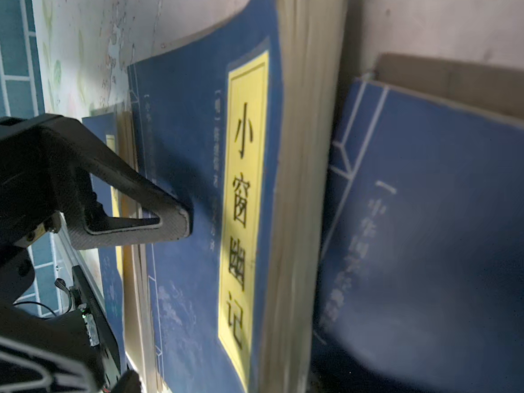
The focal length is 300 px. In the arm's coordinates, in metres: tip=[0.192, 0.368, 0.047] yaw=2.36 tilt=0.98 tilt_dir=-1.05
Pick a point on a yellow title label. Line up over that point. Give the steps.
Yellow title label: pixel (248, 78)
Where the gripper would land: (239, 371)
Error right in the image ≈ -0.001 m
Error up in the image ≈ 0.085 m
Image right, in the arm's axes = (cos(yaw), sin(yaw)) = (cos(2.36), sin(2.36)) = (-0.710, 0.704)
Image up, in the arm's axes = (-sin(yaw), cos(yaw)) = (-0.704, -0.710)
Move = error right × image right + error up × image up = -0.001 × (-0.710, 0.704) + 0.085 × (-0.704, -0.710) = (-0.059, -0.061) m
Target = tip + move = (0.192, 0.368) + (-0.059, -0.061) = (0.133, 0.307) m
Distance to move = √((-0.059)² + (-0.061)²) = 0.085 m
Lined up to begin with (within 0.02 m)? 0.085 ≥ 0.02, so no
